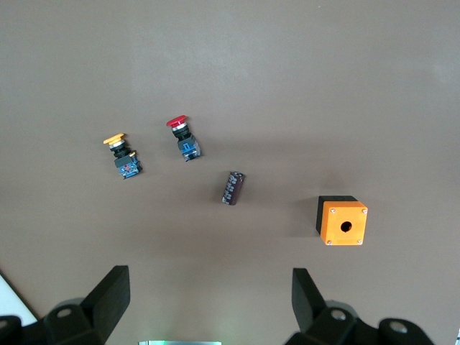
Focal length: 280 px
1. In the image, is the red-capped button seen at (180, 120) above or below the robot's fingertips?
above
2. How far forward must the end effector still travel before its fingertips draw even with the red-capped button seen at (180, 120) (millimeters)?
338 millimeters
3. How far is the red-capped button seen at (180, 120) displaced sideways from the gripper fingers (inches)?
3.0 inches to the left
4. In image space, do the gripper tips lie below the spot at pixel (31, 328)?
no
